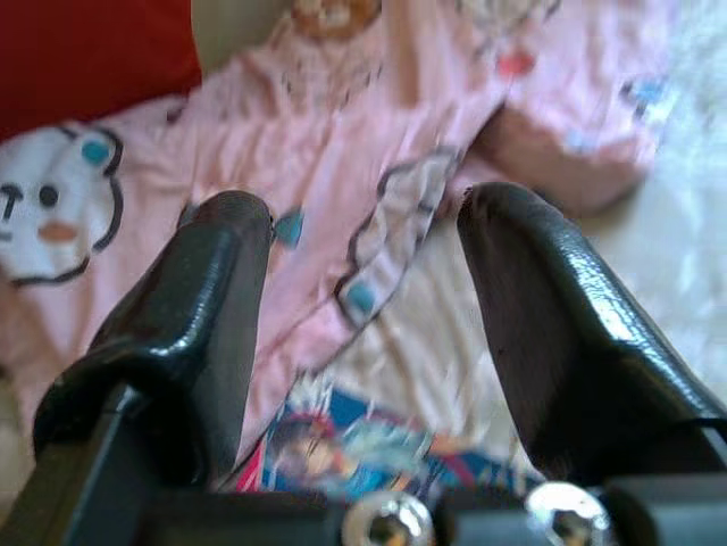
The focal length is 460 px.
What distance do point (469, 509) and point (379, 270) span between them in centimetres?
37.3

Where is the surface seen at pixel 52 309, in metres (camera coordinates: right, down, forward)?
(-0.270, 0.036, 0.397)

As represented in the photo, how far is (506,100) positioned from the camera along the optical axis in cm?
47.0

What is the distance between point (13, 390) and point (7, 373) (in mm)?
17

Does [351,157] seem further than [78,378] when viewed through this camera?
Yes

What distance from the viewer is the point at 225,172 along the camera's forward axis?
47.4cm

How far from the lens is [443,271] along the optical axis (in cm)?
44.1

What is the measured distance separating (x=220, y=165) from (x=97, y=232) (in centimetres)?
13.8

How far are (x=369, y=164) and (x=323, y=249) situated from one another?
0.109m

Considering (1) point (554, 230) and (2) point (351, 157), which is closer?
(1) point (554, 230)

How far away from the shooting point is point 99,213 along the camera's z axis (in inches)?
17.53

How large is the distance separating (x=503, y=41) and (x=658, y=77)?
21.7 cm

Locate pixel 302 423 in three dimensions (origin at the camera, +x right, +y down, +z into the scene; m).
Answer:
(-0.045, 0.121, 0.356)

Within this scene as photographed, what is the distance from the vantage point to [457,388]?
0.372 meters

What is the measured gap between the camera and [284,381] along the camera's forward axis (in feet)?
1.202

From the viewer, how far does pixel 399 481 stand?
1.073ft

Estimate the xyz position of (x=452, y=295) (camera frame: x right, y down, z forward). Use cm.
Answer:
(8.7, 2.4, 42.4)

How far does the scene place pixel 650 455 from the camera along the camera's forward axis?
62mm

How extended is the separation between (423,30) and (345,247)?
44.5cm

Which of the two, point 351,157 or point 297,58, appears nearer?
point 351,157

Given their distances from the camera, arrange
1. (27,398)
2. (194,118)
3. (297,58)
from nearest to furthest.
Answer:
(27,398) < (194,118) < (297,58)

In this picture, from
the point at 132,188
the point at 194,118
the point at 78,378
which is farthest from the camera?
the point at 194,118

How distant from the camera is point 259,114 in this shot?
0.594 meters
